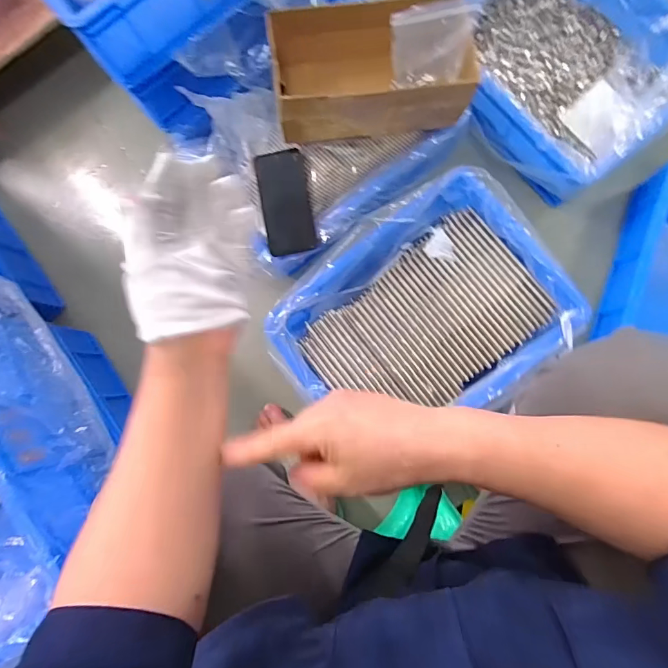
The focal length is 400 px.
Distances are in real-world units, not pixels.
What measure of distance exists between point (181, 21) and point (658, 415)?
73.0cm

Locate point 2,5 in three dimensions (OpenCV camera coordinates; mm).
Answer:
(-621, -616, 745)

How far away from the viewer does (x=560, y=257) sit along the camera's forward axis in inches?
28.12

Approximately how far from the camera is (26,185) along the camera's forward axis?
35.02 inches

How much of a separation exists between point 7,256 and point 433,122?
2.531ft

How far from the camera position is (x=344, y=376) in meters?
0.65

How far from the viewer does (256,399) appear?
754 mm

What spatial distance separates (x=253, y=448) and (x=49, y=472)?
0.37m

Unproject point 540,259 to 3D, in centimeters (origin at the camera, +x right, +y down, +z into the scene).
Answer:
(31.0, -11.2, 59.1)

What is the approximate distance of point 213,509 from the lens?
0.919 feet

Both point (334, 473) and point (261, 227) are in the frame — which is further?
point (261, 227)

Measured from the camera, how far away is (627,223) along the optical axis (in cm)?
68.4

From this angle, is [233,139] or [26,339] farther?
[233,139]

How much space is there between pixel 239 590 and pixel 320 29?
690 mm

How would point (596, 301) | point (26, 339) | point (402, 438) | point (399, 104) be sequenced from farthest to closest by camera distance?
point (596, 301) → point (399, 104) → point (26, 339) → point (402, 438)

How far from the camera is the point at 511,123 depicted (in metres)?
0.65

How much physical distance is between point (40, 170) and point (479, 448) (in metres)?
1.10

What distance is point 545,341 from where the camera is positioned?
0.59m

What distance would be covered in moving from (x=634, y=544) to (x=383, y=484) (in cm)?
14.5

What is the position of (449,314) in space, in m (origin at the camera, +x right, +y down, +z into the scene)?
(0.187, -0.032, 0.640)

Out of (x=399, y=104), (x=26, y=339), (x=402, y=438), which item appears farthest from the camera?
(x=399, y=104)

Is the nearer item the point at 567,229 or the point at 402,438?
the point at 402,438

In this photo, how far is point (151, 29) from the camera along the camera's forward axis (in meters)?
0.53
